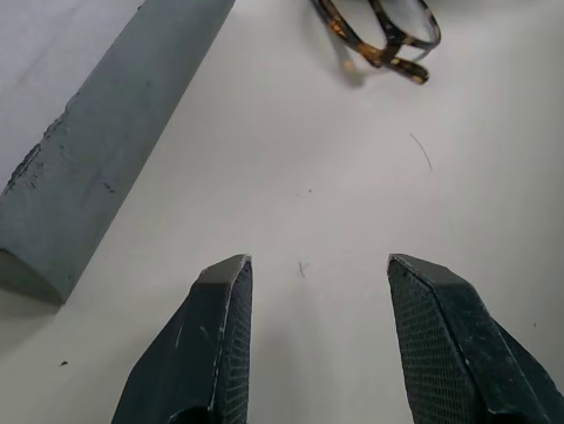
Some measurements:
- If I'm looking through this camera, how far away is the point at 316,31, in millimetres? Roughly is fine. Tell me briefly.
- Roughly 205 millimeters.
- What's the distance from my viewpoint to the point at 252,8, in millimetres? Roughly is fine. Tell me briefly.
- Somewhere near 212 millimeters.
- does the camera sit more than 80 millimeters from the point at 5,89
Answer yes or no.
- Yes
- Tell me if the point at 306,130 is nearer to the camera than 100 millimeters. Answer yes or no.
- No
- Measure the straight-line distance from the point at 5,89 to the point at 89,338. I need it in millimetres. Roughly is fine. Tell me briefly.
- ~109 millimeters
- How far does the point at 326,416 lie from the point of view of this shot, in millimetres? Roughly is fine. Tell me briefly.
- Estimated at 116 millimeters.
